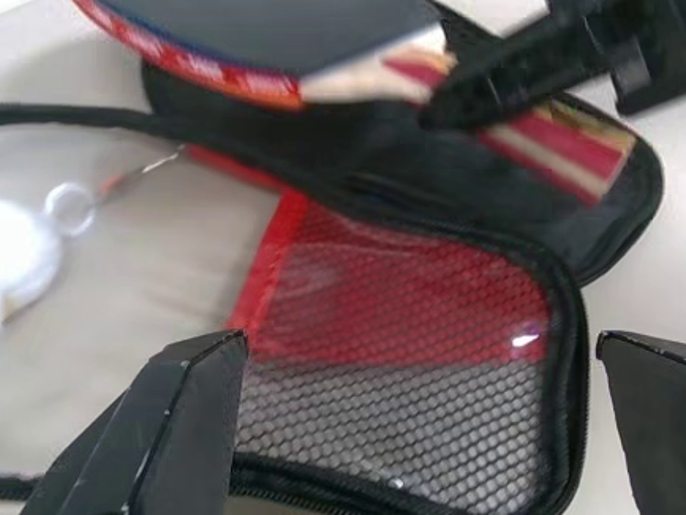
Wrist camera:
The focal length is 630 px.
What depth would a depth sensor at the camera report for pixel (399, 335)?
22cm.

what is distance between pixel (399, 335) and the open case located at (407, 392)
2cm.

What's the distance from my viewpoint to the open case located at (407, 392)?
20cm.

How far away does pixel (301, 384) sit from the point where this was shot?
21cm.

